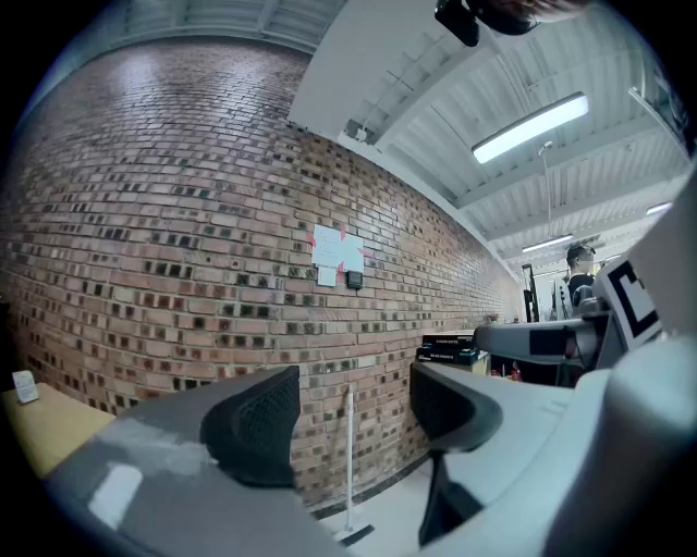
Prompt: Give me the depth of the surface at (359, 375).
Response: The surface at (359, 375) has a depth from the camera of 75.9 cm.

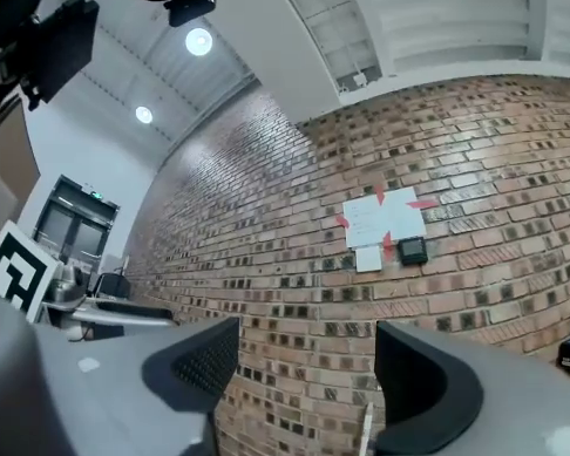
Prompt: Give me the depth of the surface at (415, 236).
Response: The surface at (415, 236) has a depth from the camera of 51.7 cm.

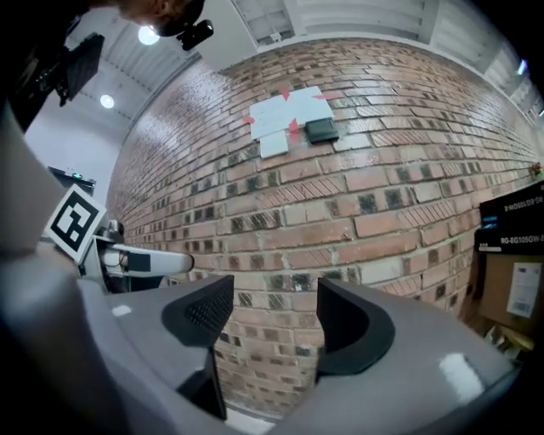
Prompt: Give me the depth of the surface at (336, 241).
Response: The surface at (336, 241) has a depth from the camera of 29.5 cm.

